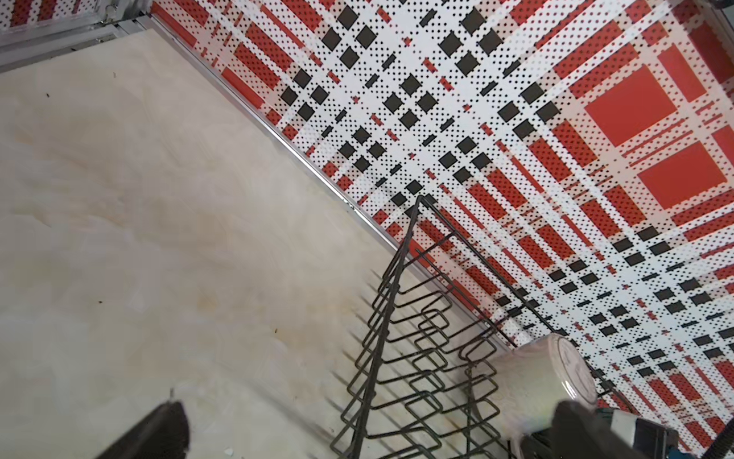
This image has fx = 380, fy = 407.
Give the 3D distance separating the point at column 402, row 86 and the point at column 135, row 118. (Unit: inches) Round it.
I'd say 12 in.
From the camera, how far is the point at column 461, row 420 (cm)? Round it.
Approximately 50 cm.
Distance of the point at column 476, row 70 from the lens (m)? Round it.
0.46 m.
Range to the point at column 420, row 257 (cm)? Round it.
Roughly 65 cm from the viewpoint.
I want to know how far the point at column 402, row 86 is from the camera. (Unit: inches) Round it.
Approximately 19 in.
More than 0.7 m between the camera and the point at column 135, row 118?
No
